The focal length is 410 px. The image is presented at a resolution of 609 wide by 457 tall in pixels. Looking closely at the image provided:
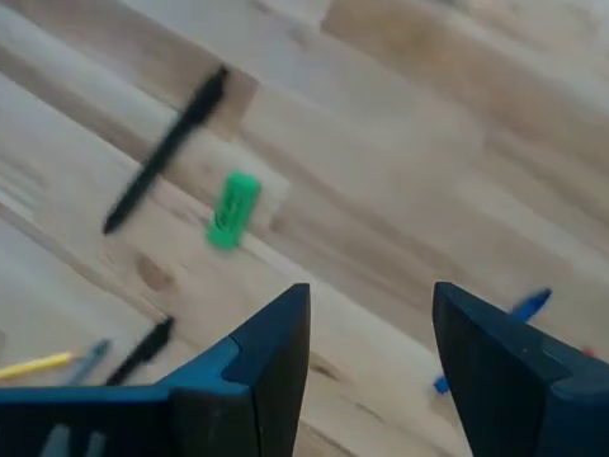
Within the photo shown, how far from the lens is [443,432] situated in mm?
245

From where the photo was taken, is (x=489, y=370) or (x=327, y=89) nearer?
(x=489, y=370)

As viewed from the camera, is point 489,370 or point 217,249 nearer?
point 489,370

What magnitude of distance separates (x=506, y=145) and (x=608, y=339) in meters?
0.122

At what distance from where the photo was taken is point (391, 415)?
0.254 m

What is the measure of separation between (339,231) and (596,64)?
16.6cm

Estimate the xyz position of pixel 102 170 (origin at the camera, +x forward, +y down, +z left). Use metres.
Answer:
(0.299, -0.041, 0.142)

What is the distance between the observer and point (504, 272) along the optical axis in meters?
0.226

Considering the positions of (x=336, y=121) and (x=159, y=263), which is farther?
(x=159, y=263)

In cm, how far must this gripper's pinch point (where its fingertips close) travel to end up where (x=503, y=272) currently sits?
15.1

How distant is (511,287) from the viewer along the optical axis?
0.739 ft

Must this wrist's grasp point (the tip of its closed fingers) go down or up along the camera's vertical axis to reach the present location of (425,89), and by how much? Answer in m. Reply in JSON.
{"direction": "up", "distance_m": 0.098}

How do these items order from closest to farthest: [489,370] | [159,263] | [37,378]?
1. [489,370]
2. [159,263]
3. [37,378]

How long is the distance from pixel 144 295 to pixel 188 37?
177 millimetres

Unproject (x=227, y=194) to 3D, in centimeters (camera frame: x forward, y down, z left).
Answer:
(26.9, -2.2, 4.9)

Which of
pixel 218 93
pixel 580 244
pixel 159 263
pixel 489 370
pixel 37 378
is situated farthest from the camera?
pixel 37 378

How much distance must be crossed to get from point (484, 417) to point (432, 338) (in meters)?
0.174

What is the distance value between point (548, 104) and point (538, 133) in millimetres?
16

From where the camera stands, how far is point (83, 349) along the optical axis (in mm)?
321

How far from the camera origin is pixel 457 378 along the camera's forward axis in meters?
0.087

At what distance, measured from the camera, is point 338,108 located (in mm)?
245

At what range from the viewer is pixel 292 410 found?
0.269 ft

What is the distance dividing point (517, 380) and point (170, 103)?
0.882 ft

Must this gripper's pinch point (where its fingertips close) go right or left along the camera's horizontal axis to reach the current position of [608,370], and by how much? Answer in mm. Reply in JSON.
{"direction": "right", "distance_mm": 28}

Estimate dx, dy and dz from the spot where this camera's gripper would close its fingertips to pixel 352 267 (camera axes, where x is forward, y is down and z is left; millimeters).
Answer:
(144, 5, -10)

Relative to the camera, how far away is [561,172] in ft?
0.695

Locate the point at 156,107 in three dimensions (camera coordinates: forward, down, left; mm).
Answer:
(281, -81, 98)
